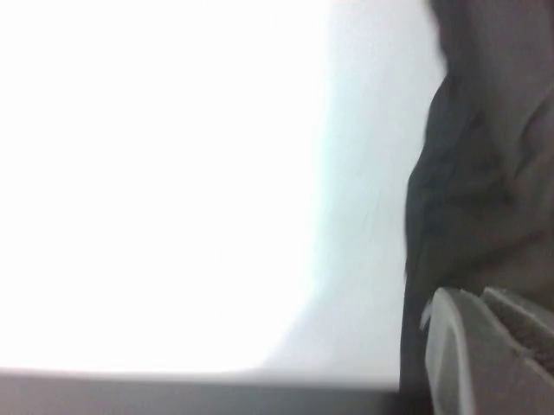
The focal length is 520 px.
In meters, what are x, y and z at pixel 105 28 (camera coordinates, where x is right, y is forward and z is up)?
(-0.130, 0.407, 0.147)

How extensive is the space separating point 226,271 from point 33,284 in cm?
18.4

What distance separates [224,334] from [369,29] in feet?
0.979

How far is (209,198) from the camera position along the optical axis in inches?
17.91

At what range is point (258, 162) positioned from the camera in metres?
0.439

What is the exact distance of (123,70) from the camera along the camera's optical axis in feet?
1.366

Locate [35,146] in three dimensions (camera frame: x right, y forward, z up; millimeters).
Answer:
(-200, 446, 61)

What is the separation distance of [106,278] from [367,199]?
251 millimetres

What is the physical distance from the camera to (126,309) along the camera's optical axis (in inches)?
19.71

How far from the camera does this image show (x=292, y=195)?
1.478 ft

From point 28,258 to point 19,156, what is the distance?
0.317 feet

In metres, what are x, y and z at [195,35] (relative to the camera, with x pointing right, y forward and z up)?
(-0.060, 0.404, 0.141)

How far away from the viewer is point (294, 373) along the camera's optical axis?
1.660ft

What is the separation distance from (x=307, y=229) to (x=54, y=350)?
280 millimetres

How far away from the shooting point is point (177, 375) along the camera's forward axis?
0.515 m

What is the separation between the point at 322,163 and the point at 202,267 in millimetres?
146

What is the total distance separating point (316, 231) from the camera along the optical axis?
1.514ft

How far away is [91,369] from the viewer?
20.35 inches
